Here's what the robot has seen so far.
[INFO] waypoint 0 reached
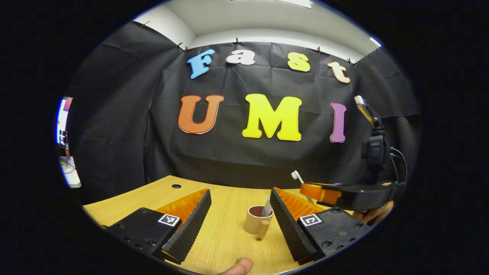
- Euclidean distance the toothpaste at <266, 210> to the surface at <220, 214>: 18.2 cm.
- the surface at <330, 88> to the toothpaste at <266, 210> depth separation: 37.8 cm.
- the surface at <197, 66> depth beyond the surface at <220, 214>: 39.7 cm.
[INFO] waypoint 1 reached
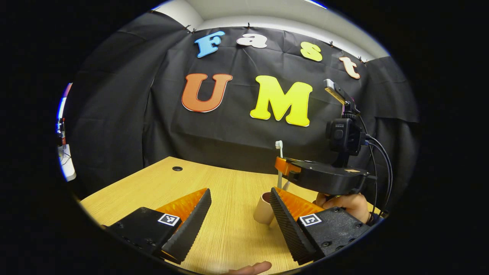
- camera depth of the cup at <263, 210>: 26.6 cm.
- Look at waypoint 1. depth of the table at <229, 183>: 49.8 cm.
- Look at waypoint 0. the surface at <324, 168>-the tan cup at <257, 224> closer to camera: The tan cup at <257, 224>.
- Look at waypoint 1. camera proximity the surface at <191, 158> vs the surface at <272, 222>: The surface at <272, 222>.
